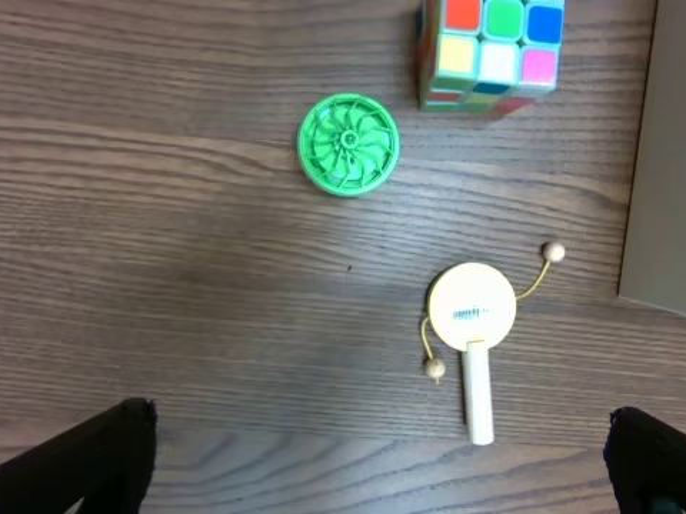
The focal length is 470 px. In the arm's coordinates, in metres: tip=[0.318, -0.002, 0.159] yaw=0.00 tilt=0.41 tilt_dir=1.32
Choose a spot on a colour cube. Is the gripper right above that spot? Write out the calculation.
Colour cube: pixel (490, 40)
Where the gripper would land: (349, 299)
Gap right in the picture ≈ 0.059 m
Gap up in the picture ≈ 0.123 m
Picture right, in the arm's axes = (cos(yaw), sin(yaw)) = (cos(0.00), sin(0.00)) = (1.000, 0.000)
Picture up, in the arm's axes = (-sin(yaw), cos(yaw)) = (0.000, 1.000)
Move = gap right * picture right + gap up * picture up = 0.059 * (1.000, 0.000) + 0.123 * (0.000, 1.000) = (0.059, 0.123) m
New position = tip + move = (0.318, -0.002) + (0.059, 0.123) = (0.377, 0.121) m
Length of the move = sqrt(0.059^2 + 0.123^2) = 0.136 m
Lined up (within 0.02 m)? 0.136 >= 0.02, so no
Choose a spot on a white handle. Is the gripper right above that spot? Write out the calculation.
White handle: pixel (478, 399)
Where the gripper would land: (349, 299)
Gap right in the picture ≈ 0.072 m
Gap up in the picture ≈ -0.055 m
Picture right, in the arm's axes = (cos(yaw), sin(yaw)) = (cos(0.00), sin(0.00)) = (1.000, 0.000)
Picture up, in the arm's axes = (-sin(yaw), cos(yaw)) = (0.000, 1.000)
Move = gap right * picture right + gap up * picture up = 0.072 * (1.000, 0.000) + (-0.055) * (0.000, 1.000) = (0.072, -0.055) m
New position = tip + move = (0.318, -0.002) + (0.072, -0.055) = (0.390, -0.057) m
Length of the move = sqrt(0.072^2 + (-0.055)^2) = 0.091 m
Lined up (within 0.02 m)? 0.091 >= 0.02, so no
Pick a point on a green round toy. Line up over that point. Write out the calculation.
Green round toy: pixel (348, 130)
Where the gripper would land: (349, 299)
Gap right in the picture ≈ -0.002 m
Gap up in the picture ≈ 0.089 m
Picture right, in the arm's axes = (cos(yaw), sin(yaw)) = (cos(0.00), sin(0.00)) = (1.000, 0.000)
Picture up, in the arm's axes = (-sin(yaw), cos(yaw)) = (0.000, 1.000)
Move = gap right * picture right + gap up * picture up = -0.002 * (1.000, 0.000) + 0.089 * (0.000, 1.000) = (-0.002, 0.089) m
New position = tip + move = (0.318, -0.002) + (-0.002, 0.089) = (0.316, 0.087) m
Length of the move = sqrt((-0.002)^2 + 0.089^2) = 0.089 m
Lined up before the move (within 0.02 m)? 0.089 >= 0.02, so no
